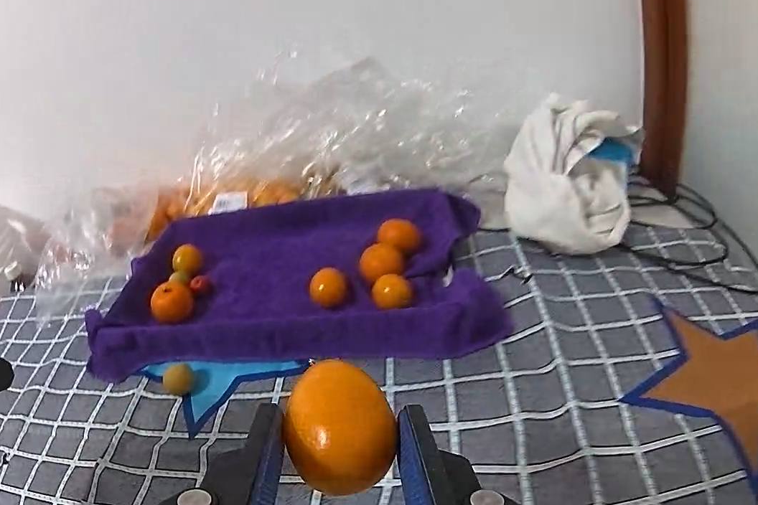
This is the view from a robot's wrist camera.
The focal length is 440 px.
Going straight from the checked bedspread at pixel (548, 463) to the orange at pixel (339, 437) covers 7.5 in.
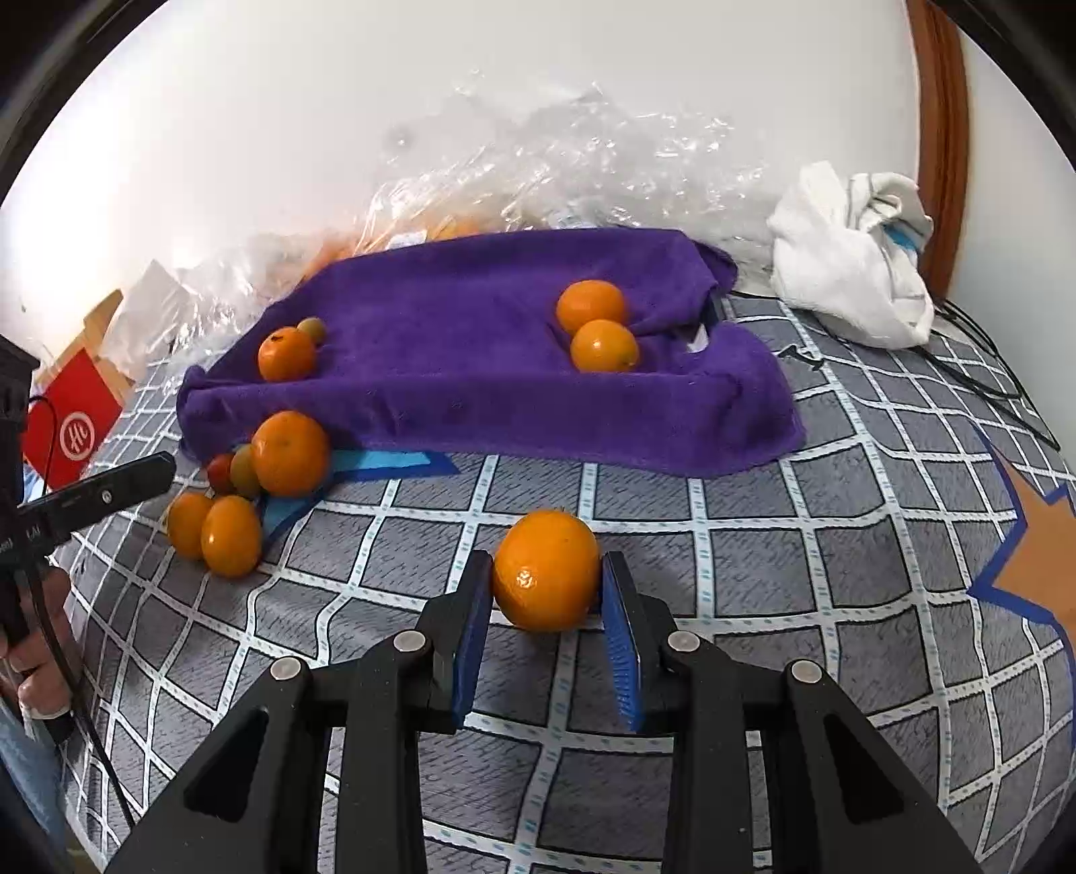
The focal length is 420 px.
Going straight from the lone orange at pixel (547, 570) to the purple towel at pixel (471, 377) covers 3.5 in.
